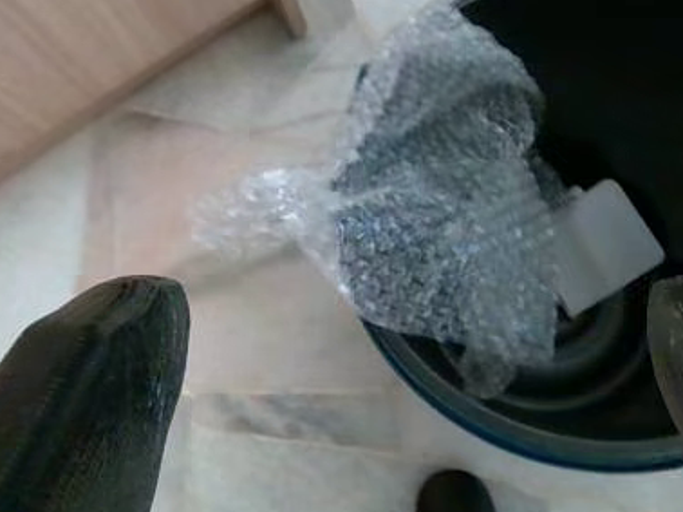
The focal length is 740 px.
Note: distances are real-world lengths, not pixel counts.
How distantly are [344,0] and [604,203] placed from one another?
354 millimetres

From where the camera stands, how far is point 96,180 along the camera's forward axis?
2.543ft

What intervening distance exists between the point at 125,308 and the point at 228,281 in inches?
25.47

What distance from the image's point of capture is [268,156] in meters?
0.75

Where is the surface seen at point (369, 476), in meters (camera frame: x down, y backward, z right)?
(0.196, -0.653, 0.025)

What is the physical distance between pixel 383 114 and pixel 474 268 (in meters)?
0.11

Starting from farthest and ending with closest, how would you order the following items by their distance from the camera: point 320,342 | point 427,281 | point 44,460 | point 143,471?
point 320,342 > point 427,281 > point 143,471 > point 44,460

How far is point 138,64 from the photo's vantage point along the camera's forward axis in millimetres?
685

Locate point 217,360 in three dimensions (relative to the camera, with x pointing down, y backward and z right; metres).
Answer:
(0.100, -0.703, -0.118)

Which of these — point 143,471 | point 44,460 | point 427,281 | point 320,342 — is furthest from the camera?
point 320,342

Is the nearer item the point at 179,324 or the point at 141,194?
the point at 179,324

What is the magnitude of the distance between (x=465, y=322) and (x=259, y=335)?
1.034 ft

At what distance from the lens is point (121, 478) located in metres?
0.08

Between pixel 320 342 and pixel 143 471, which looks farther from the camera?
pixel 320 342

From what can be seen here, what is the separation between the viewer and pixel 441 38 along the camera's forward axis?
44.2 cm

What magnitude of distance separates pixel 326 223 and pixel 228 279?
1.147 ft

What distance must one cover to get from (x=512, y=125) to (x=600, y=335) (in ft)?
0.80

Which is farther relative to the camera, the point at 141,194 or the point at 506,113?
the point at 141,194

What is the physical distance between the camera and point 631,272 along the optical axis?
63.3 centimetres

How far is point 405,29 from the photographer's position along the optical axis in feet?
1.48

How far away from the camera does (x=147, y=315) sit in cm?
8.4

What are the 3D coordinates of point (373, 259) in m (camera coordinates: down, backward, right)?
(0.002, -0.405, 0.017)

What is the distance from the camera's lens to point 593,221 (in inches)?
25.27
